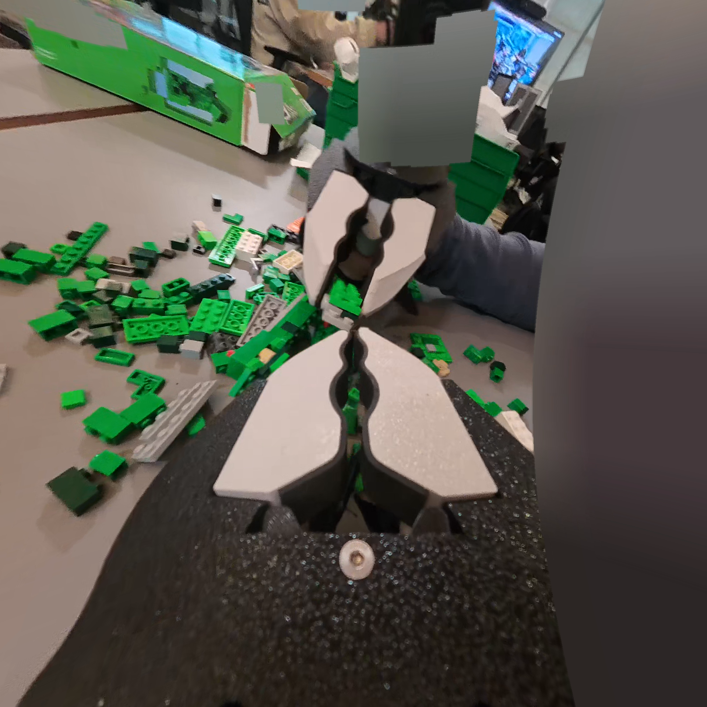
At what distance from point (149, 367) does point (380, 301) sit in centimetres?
13.5

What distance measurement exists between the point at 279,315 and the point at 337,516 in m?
0.125

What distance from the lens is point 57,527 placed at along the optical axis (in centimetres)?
11.4

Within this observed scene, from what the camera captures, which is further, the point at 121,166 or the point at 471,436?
the point at 121,166

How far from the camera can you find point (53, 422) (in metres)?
0.135

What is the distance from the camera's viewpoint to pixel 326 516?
0.483 ft

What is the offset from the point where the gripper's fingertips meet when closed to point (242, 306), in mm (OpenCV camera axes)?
(-81, -25, 71)

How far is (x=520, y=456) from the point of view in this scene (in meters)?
0.072

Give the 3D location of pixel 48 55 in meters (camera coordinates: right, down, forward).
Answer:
(-0.387, -0.379, 0.376)

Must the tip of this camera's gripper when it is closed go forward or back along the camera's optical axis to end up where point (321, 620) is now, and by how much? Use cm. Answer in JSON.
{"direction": "back", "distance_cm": 10.1}

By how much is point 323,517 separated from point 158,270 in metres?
0.205

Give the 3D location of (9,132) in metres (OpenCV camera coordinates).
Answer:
(-0.311, -0.200, 0.268)

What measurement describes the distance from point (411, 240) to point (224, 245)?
0.566 ft

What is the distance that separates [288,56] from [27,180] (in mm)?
1923

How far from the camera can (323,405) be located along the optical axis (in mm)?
86

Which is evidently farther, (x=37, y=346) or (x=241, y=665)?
(x=37, y=346)

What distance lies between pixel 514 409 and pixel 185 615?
10.17 inches

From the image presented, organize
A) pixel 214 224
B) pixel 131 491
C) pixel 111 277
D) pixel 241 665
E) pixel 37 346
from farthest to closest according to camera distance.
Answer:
pixel 214 224, pixel 111 277, pixel 37 346, pixel 131 491, pixel 241 665

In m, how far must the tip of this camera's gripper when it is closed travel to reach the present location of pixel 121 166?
0.327

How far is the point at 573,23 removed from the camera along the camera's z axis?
14.485 feet

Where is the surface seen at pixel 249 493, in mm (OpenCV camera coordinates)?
(-22, 30, 63)

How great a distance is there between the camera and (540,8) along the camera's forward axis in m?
3.920

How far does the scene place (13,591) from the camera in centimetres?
10.0

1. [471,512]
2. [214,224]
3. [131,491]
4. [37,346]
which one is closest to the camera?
[471,512]

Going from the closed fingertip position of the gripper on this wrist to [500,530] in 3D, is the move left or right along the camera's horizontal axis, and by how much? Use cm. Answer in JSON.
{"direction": "right", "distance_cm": 2.8}

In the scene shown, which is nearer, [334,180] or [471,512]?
[471,512]

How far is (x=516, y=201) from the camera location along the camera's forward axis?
372.5cm
